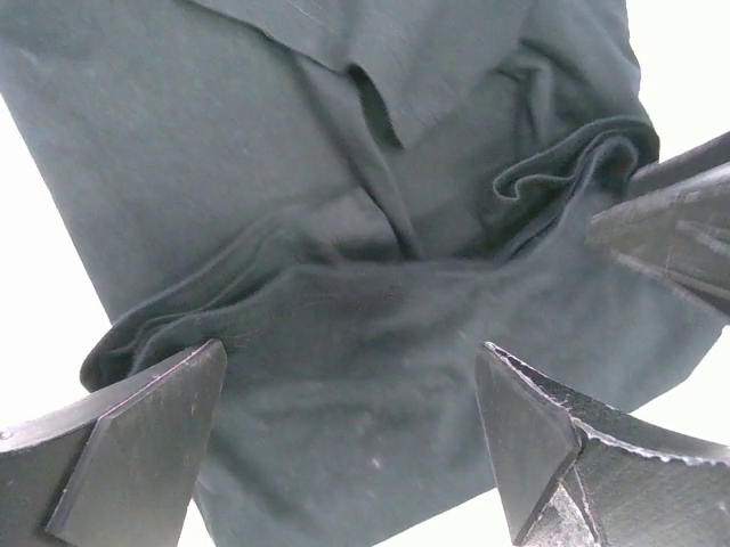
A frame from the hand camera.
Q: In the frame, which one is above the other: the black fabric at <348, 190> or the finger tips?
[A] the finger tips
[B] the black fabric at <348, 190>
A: [B]
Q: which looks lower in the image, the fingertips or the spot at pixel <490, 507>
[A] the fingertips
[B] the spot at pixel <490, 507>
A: [B]
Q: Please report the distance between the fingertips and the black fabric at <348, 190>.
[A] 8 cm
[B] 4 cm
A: [A]
